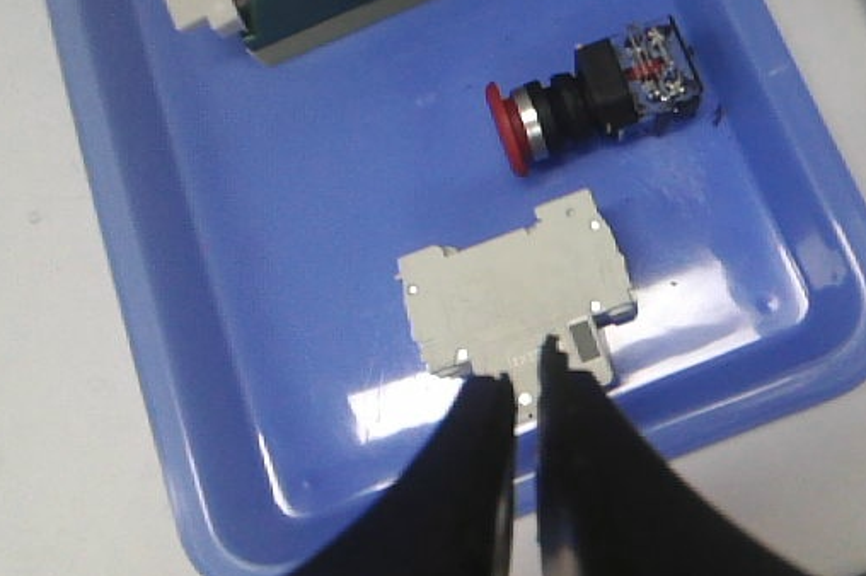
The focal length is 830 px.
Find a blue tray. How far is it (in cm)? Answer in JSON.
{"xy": [263, 195], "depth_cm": 34.6}
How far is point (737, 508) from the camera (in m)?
0.296
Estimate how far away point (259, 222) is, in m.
0.344
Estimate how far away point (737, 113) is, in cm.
31.5
